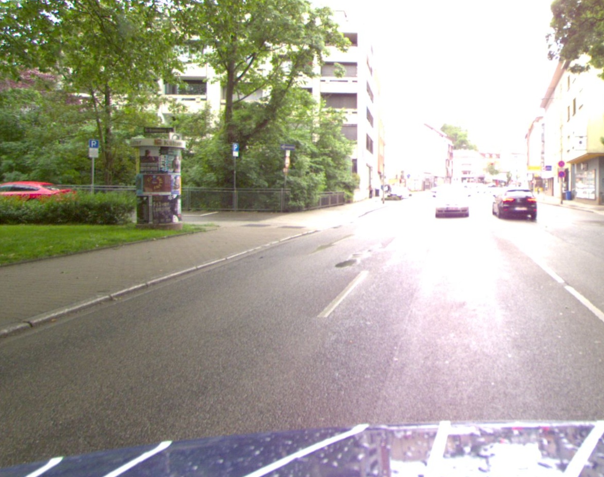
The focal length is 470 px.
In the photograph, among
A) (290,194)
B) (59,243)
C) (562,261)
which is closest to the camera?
(562,261)

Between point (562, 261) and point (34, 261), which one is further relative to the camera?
point (34, 261)

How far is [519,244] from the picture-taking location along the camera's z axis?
37.4 ft

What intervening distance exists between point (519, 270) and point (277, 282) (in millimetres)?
4428

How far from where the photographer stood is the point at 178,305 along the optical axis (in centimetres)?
784

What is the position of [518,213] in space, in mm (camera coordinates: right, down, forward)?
(8834, -912, 17599)

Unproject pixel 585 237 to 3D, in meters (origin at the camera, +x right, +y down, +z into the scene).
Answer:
(8.51, 0.11, 12.45)

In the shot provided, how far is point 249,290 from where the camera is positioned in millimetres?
8421

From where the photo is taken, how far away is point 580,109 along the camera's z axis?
31.6m

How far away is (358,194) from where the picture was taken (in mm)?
43254

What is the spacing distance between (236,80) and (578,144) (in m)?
23.2

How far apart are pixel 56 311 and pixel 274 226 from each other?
12489 millimetres

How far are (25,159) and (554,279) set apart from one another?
29716 millimetres

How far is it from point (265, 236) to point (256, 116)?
44.3 ft

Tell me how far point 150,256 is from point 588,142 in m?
29.1

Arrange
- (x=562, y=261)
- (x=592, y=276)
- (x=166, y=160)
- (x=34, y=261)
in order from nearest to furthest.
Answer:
(x=592, y=276)
(x=562, y=261)
(x=34, y=261)
(x=166, y=160)

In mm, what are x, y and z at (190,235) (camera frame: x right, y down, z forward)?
(-3021, -149, 15725)

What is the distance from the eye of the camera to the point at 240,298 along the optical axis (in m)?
7.97

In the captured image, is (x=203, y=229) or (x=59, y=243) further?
(x=203, y=229)

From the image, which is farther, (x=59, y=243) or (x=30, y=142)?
(x=30, y=142)

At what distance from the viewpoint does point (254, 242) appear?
48.1ft

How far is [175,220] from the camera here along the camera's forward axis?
53.0 feet

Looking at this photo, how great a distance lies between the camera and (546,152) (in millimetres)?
67271
